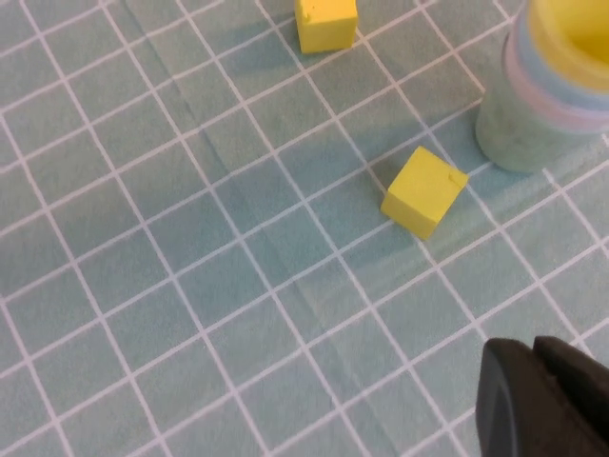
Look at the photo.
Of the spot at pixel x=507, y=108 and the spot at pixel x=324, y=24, the spot at pixel x=507, y=108 is higher.
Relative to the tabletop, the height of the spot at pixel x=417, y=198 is 3.6 centimeters.
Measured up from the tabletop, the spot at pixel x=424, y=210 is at 3.6 centimeters.
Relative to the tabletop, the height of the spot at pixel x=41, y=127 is 0.0 centimeters.
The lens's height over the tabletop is 35.0 centimeters.
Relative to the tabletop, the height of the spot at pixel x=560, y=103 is 10.3 centimeters.
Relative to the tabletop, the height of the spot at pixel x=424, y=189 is 3.6 centimeters.
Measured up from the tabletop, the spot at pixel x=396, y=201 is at 3.1 centimeters.
